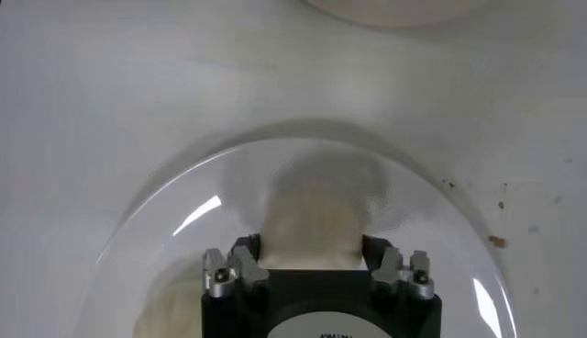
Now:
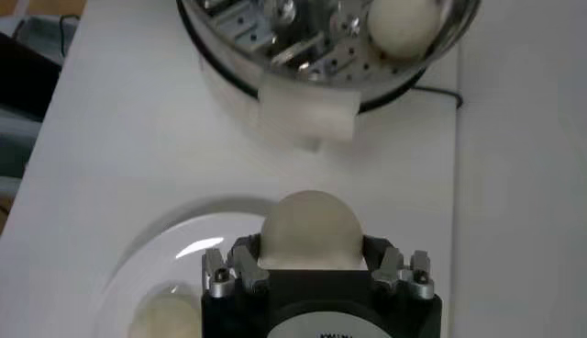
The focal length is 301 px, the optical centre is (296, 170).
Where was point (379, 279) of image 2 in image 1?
on the gripper
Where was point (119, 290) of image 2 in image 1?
[118, 268]
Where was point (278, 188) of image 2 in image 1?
[367, 105]
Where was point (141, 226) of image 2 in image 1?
[152, 168]
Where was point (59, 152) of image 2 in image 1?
[25, 56]
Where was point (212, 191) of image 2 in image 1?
[259, 111]
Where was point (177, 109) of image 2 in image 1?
out of view
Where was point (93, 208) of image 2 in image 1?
[79, 140]
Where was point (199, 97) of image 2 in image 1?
out of view
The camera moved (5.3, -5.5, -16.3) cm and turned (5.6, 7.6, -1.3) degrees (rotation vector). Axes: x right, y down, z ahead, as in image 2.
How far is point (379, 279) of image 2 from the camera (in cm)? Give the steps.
In image 1: it moves with the camera, so can't triangulate
Depth by eye ≈ 15.1 cm
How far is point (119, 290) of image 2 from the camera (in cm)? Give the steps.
In image 1: (118, 268)
Lens distortion: small
With the camera's turn undone = (118, 268) rotated by (-5.6, -7.6, 1.3) degrees = (47, 308)
Parallax in x = 47 - 119 = -72 px
Pixels from centre = 47 - 296 = -249 px
Depth = (focal length × move right - pixels from centre × move ahead) / parallax = (301 × 5.3 - (-249) × (-16.3)) / (-72) = (1595.3 - 4058.7) / (-72) = -2463.4 / (-72) = 34.2 cm
